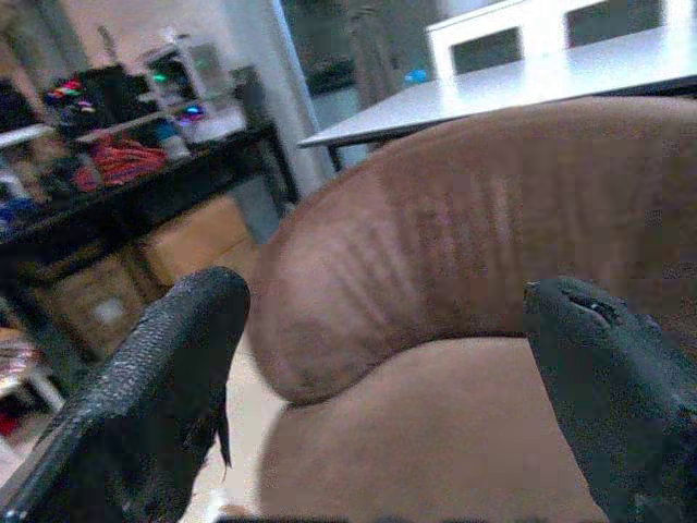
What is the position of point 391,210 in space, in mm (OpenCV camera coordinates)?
(71, -89, 803)

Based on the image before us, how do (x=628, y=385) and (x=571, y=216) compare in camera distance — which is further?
(x=571, y=216)

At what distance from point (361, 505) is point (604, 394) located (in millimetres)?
570

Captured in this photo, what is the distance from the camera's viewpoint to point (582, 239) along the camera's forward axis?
664mm

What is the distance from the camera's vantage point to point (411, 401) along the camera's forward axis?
697 mm

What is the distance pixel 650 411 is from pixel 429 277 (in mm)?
743

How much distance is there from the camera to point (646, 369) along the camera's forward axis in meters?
0.062

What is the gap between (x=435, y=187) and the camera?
78.1 centimetres

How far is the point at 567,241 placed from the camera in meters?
0.678

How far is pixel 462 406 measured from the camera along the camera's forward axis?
2.139 ft

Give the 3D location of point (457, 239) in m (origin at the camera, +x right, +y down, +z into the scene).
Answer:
(0.183, -0.036, 0.766)

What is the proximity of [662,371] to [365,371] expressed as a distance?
30.69 inches

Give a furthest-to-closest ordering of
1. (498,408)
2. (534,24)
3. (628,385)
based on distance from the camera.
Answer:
(534,24), (498,408), (628,385)

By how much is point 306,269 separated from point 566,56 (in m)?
0.971

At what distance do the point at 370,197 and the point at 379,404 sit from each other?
0.361m

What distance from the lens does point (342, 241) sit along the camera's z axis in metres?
0.790

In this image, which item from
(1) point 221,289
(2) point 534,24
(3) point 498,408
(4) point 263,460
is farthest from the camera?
(2) point 534,24

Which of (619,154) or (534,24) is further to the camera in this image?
(534,24)

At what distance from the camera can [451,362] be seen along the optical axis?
75.9 cm

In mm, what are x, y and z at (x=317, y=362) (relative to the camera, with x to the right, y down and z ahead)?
(-59, 175, 758)

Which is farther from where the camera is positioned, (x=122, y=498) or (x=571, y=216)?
(x=571, y=216)

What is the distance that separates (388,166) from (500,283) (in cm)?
29.3

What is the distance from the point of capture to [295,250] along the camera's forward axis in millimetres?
772
